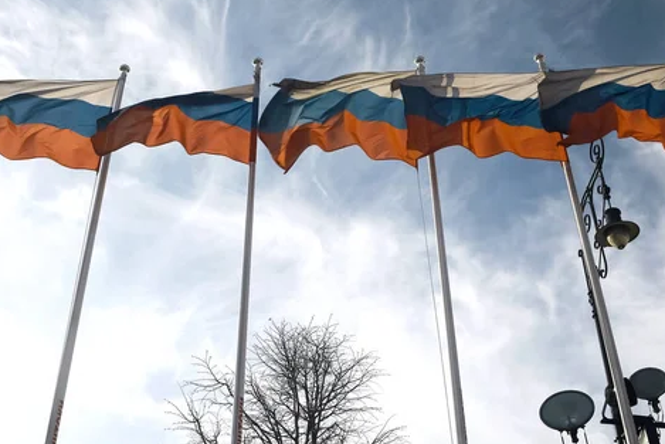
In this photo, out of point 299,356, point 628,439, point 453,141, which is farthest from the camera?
point 299,356

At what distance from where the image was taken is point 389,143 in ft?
38.2

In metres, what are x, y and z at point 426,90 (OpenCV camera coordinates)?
(1.54, -2.17, 11.65)

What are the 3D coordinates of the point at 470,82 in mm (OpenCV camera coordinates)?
(2333, -2359, 12013)

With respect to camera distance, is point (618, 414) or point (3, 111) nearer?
point (618, 414)

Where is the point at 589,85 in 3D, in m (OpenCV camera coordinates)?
(4.20, -2.23, 11.64)

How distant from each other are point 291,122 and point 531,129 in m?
3.92

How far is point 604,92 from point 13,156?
9744 mm

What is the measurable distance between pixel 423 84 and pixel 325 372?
10549 millimetres

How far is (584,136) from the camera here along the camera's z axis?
11096 millimetres

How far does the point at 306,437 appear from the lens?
1820 centimetres

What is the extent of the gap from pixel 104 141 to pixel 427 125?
17.2ft

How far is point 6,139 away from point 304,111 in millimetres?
4982

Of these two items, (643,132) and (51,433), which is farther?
(643,132)

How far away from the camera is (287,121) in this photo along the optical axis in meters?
11.7

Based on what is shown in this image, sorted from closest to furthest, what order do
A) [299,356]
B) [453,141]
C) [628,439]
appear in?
[628,439], [453,141], [299,356]

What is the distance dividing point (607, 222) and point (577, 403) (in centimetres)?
273

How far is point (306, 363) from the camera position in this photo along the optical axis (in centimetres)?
2011

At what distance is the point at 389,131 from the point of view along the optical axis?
11.7 meters

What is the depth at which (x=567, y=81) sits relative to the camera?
11.7m

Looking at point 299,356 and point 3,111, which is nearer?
point 3,111

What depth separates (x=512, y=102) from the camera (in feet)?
38.4

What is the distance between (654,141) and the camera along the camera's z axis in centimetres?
1143
